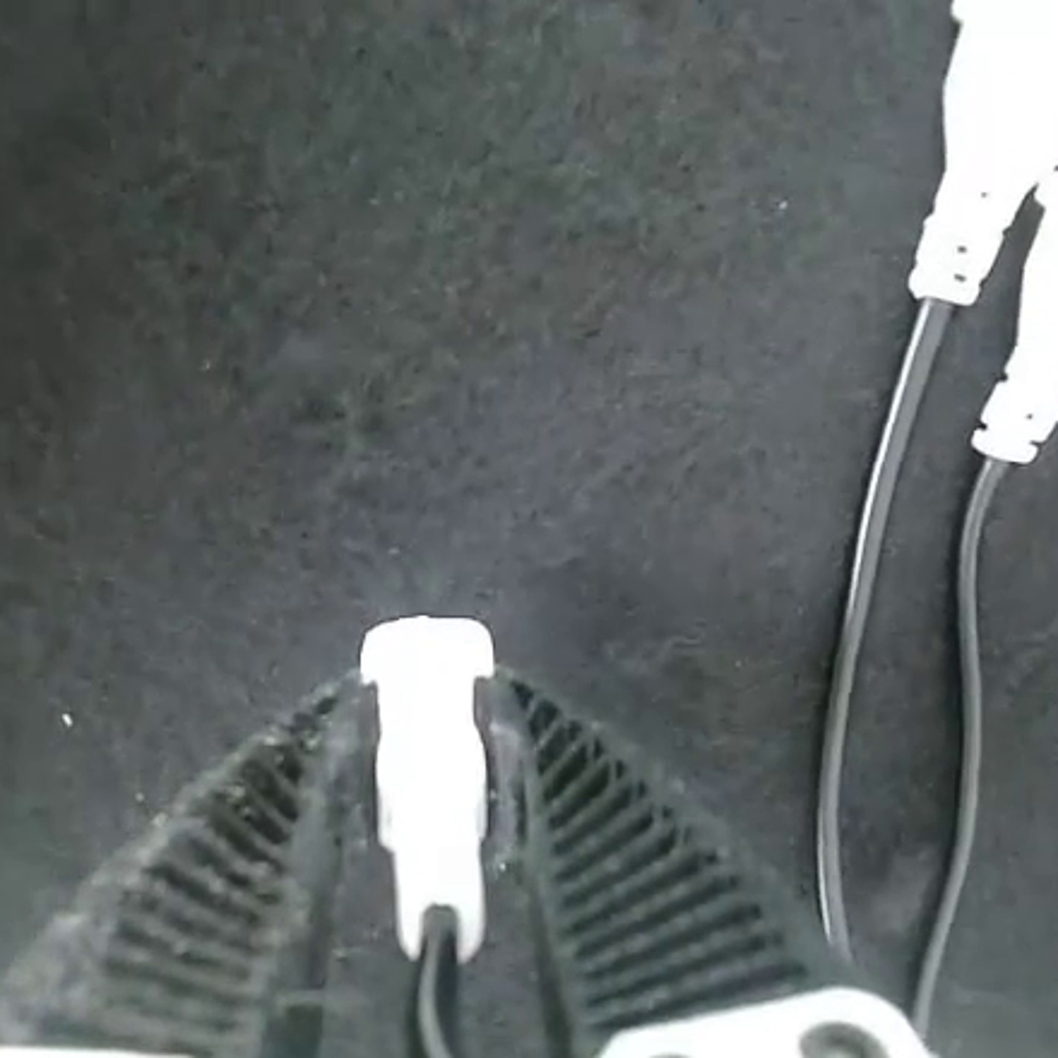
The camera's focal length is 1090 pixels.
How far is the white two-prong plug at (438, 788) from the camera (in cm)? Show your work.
True span ≈ 1.2 cm
Opposite edges: (376, 786), (487, 790)
Apparent span = √((487 − 376)² + (790 − 786)²) = 111 px
Distance = focal length × true span ÷ apparent span = 1090 × 1.2 ÷ 111 = 11.8 cm
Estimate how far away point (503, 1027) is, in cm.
17.8
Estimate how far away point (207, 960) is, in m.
0.09
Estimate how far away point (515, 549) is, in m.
0.16
